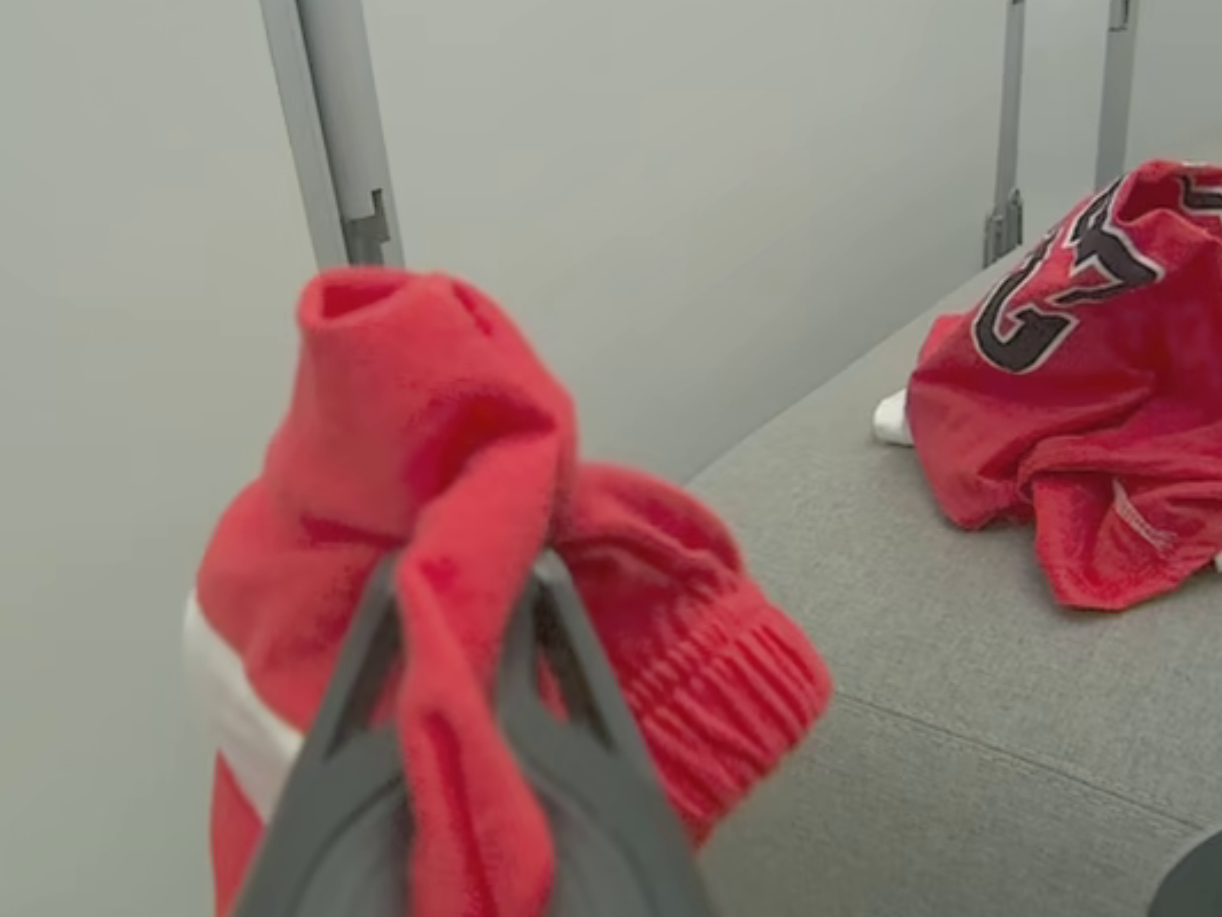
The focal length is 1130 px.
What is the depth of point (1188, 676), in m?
0.42
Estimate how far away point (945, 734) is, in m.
0.44
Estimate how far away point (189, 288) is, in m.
0.64
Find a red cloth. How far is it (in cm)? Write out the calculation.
Pixel: (1115, 417)
Edges: (1043, 247), (1186, 576)
Size in pixels = √((1186 − 1043)² + (576 − 247)²) = 359 px
True size ≈ 14.6 cm
Depth = focal length × true size / size in pixels = 1130 × 14.6 / 359 = 46.0 cm
